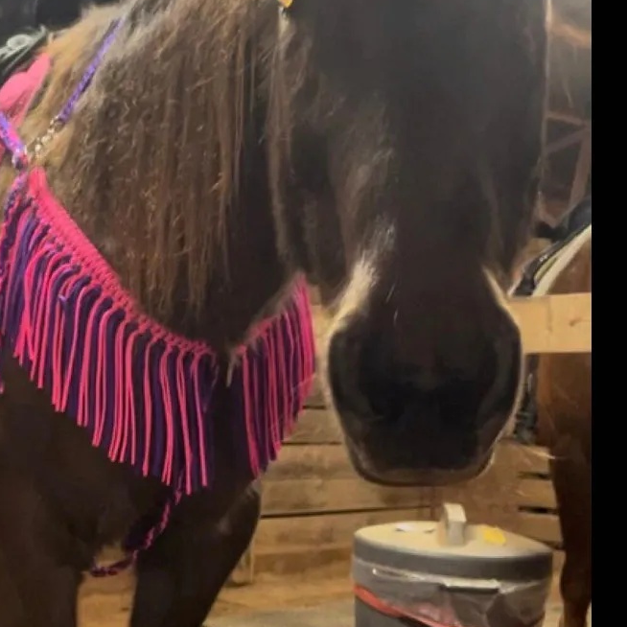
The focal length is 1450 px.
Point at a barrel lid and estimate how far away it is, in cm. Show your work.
Position in the image: (454, 548)
Edges: (355, 538), (551, 558)
Apparent span = sqrt((551 - 355)^2 + (558 - 538)^2) = 197 px
Actual span: about 46.4 cm
Depth = focal length * actual span / apparent span = 1450 * 46.4 / 197 = 341.5 cm
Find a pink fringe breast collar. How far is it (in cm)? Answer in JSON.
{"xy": [130, 348], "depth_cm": 273.1}
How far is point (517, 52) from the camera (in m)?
2.355
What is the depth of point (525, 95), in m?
2.361
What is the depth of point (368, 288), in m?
2.332
